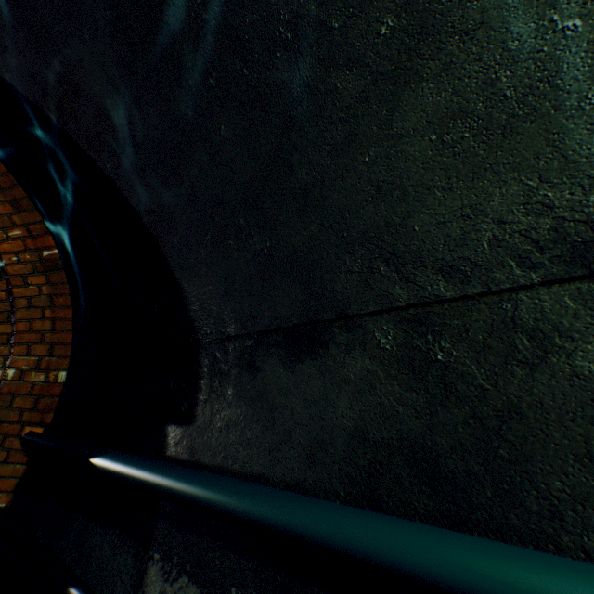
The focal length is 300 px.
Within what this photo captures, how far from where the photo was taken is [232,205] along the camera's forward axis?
149 cm

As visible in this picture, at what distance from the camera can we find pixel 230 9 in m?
1.25

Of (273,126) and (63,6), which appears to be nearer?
(273,126)

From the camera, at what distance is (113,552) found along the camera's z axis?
1.39 meters

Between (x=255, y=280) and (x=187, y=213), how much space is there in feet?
2.19

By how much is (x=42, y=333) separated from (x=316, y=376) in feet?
9.05

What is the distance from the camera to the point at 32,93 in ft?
6.57

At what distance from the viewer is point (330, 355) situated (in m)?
1.07

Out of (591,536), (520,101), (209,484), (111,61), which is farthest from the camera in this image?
(111,61)

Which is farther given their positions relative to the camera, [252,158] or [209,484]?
[252,158]

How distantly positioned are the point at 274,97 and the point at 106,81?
1173 millimetres

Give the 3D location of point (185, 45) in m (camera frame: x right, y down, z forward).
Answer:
(-0.53, -1.20, 1.41)

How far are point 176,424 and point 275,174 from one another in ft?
4.23

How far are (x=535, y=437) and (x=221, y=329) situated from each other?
4.05 feet

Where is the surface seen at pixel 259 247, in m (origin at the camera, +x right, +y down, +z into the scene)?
(-0.18, -0.23, 1.39)

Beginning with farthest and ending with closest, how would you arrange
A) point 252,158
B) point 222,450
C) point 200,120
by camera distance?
point 200,120 → point 252,158 → point 222,450

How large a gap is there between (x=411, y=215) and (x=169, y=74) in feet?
4.75

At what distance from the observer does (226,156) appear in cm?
147

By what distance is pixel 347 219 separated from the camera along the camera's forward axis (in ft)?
3.67

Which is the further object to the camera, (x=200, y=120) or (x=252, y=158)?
(x=200, y=120)

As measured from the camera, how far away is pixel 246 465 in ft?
3.72

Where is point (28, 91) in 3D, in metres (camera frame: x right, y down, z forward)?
(-1.81, -1.39, 2.01)

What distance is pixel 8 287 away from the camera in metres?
2.57
